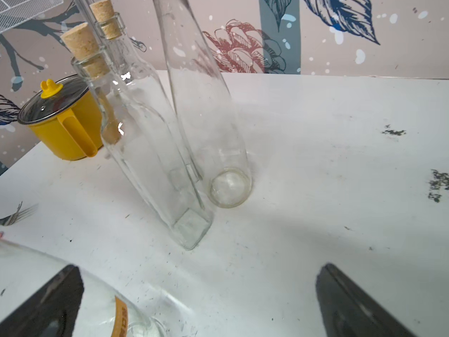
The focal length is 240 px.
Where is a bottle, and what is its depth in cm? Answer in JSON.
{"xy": [138, 140], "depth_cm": 22.1}
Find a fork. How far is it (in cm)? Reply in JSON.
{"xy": [5, 221], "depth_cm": 47.8}
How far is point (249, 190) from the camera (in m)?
0.358
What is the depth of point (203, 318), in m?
0.271
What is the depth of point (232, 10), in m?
0.562
